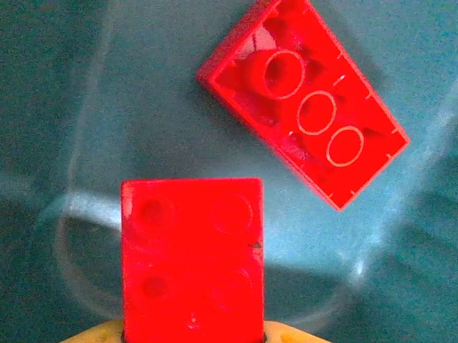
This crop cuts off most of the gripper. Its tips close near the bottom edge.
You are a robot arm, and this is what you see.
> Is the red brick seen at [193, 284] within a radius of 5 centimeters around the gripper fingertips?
Yes.
